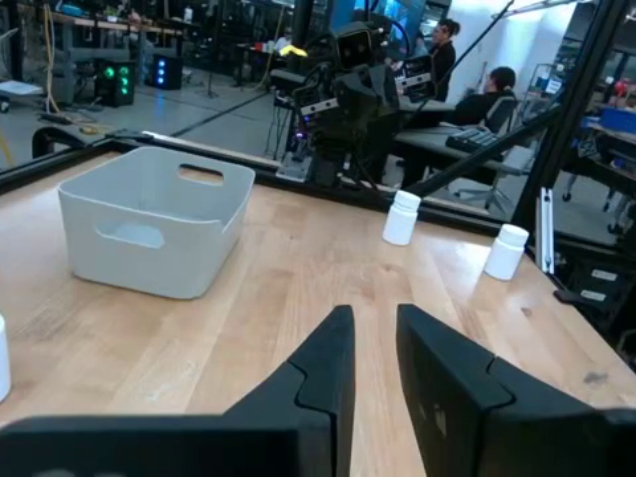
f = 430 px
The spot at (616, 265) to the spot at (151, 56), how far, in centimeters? Just about 389.7 cm.
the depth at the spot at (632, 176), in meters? 0.796 m or so.
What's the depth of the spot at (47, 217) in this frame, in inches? I'd say 18.5 in.
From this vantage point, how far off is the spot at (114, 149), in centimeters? Maybe 71.9 cm.
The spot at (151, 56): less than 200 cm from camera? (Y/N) N
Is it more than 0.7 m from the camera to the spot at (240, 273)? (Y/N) N
